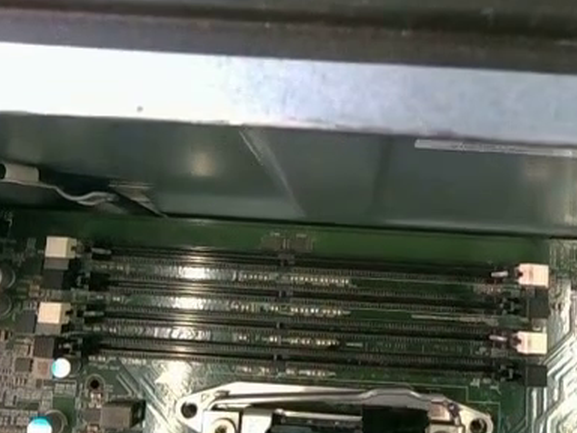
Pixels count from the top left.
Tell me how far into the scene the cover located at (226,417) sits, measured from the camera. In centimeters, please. ~19.3 cm
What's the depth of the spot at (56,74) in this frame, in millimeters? ~57 mm
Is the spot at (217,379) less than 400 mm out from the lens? yes
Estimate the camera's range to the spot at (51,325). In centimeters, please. ~19.0 cm
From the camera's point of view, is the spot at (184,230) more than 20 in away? no
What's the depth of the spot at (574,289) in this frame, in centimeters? ~19.0 cm
